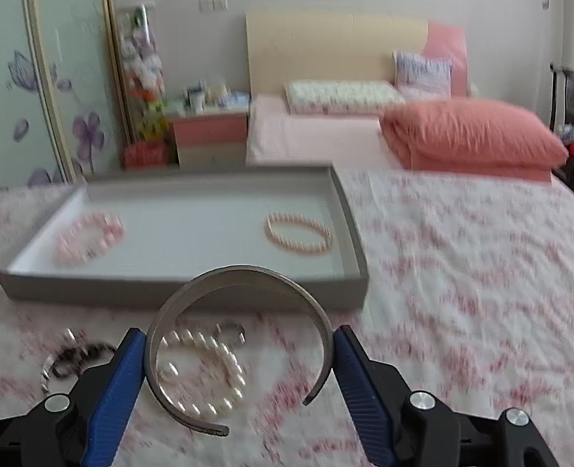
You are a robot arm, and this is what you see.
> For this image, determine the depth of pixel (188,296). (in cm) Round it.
13
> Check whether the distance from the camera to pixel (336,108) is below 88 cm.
no
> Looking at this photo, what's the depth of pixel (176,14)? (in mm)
1821
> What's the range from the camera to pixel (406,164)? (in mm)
1243
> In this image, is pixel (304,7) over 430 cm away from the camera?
no
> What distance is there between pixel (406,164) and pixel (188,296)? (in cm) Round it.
125
